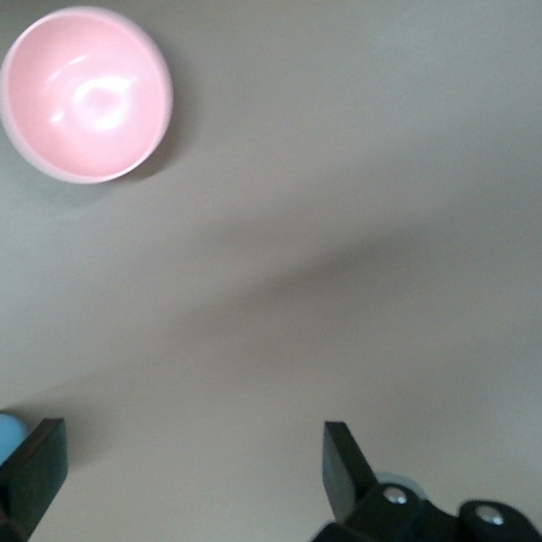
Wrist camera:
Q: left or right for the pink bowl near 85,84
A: Easy: left.
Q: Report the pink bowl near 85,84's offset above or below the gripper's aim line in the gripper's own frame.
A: Move the gripper 204 millimeters up.
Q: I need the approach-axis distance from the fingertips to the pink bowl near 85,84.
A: 260 millimeters.
